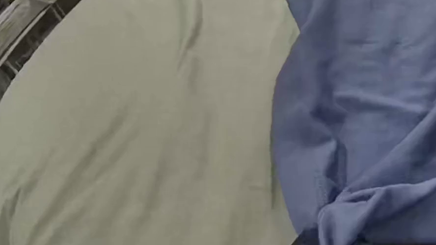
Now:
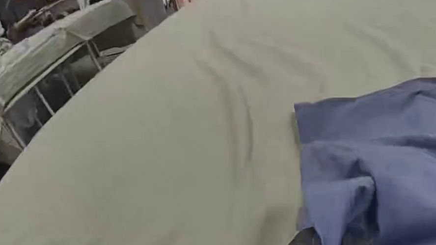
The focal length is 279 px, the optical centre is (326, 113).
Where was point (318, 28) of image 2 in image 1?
out of view
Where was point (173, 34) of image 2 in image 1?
out of view
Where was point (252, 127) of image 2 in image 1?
[206, 12]
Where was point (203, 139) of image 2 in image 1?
[157, 33]
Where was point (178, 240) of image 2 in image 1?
[129, 122]
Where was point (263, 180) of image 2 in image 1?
[214, 49]
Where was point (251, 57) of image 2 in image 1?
out of view
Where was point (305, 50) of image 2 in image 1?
out of view
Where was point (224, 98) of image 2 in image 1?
out of view
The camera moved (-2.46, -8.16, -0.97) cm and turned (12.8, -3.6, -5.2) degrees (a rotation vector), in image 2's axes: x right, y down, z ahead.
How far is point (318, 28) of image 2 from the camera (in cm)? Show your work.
In image 1: out of view, so can't triangulate
Depth by eye ~ 59.2 cm
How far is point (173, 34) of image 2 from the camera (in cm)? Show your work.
In image 1: out of view, so can't triangulate
Depth by eye ~ 72.9 cm
